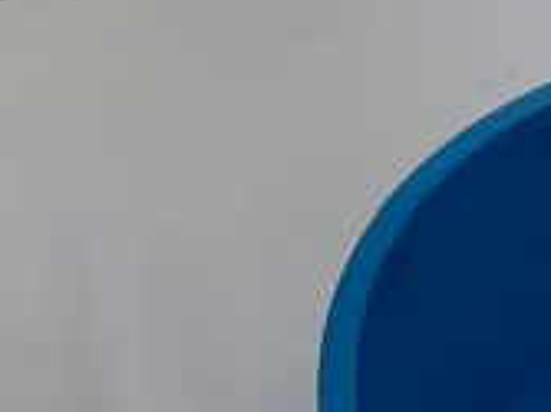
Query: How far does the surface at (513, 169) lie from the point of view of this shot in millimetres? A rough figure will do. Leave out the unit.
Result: 206
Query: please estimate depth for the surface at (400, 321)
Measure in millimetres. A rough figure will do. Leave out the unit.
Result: 192
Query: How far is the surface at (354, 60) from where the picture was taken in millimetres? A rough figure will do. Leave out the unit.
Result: 428
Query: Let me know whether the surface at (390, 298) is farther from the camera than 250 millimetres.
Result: no
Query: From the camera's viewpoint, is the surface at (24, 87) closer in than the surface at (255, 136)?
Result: no
